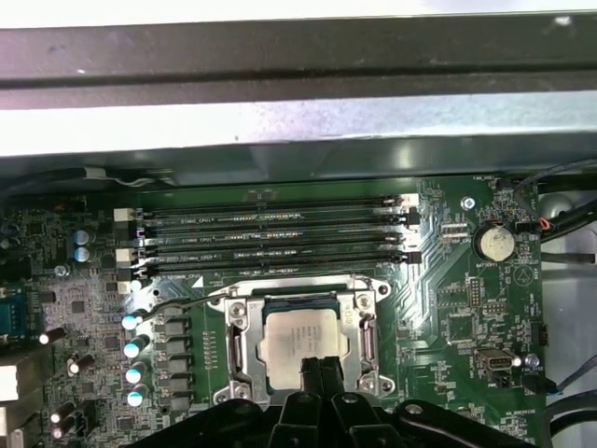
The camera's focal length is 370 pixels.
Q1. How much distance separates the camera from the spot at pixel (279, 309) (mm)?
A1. about 204 mm

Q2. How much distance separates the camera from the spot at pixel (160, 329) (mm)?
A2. about 205 mm

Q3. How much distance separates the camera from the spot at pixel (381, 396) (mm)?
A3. about 212 mm

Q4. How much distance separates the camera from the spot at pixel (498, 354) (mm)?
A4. about 208 mm

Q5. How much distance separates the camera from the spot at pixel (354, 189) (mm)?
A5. about 208 mm

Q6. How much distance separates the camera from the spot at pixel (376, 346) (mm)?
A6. about 207 mm

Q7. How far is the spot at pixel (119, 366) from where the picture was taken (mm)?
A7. about 205 mm

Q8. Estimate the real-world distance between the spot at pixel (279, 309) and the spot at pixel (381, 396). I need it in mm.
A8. about 79 mm

